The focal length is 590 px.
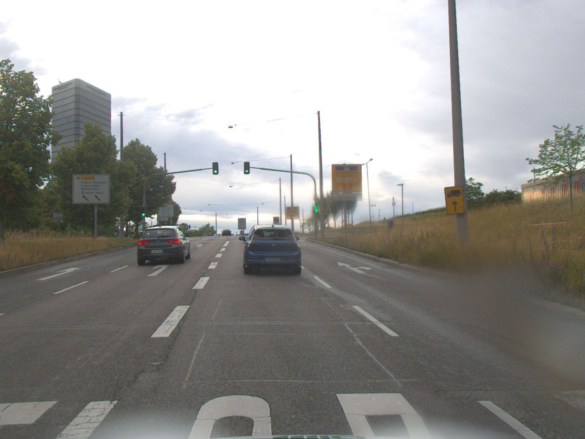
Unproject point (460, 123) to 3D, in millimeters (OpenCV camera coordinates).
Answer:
(5763, -3132, 20301)

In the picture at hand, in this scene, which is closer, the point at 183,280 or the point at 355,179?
the point at 183,280

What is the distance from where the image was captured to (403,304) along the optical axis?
444 inches

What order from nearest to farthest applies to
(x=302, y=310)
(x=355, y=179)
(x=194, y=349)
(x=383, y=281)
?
1. (x=194, y=349)
2. (x=302, y=310)
3. (x=383, y=281)
4. (x=355, y=179)

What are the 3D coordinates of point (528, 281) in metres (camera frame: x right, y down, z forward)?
(4.88, 1.22, 12.23)

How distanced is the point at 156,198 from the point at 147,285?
4533 centimetres

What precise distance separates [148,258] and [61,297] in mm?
8165

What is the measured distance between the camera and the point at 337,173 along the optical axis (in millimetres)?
39268

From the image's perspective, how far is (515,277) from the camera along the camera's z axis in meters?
13.2

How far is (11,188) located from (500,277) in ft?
64.9

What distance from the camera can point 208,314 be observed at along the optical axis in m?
9.97

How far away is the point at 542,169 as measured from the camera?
2956 cm

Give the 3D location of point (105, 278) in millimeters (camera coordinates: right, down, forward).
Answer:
(-5463, 1648, 17237)

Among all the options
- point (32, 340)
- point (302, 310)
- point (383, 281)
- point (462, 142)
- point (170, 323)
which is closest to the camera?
point (32, 340)

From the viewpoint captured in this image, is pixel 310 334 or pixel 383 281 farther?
pixel 383 281

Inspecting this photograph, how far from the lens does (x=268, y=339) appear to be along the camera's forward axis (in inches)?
308

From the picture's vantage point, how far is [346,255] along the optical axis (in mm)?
26681

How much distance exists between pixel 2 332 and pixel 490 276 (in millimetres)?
10530

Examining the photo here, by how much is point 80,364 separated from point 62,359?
1.35 ft

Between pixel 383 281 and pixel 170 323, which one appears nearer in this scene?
pixel 170 323

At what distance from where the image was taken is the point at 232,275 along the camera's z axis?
685 inches

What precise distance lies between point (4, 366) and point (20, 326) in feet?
9.62

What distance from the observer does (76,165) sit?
41159 mm
